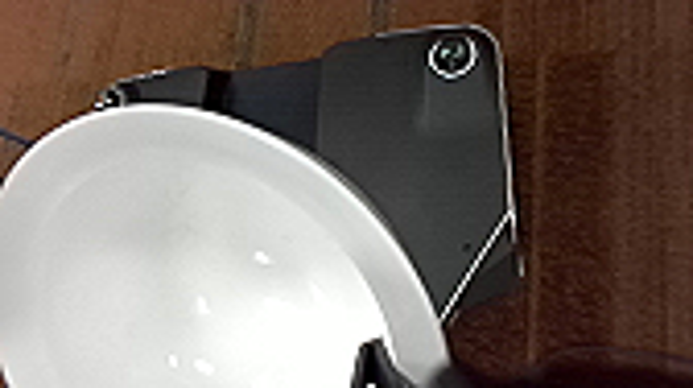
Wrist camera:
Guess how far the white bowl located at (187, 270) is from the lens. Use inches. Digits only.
6.4

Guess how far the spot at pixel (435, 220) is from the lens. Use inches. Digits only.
16.1

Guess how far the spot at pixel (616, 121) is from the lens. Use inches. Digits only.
25.1

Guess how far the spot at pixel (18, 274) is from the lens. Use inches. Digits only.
6.0

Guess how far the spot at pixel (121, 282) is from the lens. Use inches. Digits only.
6.4

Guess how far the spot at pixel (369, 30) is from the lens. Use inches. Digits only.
31.2

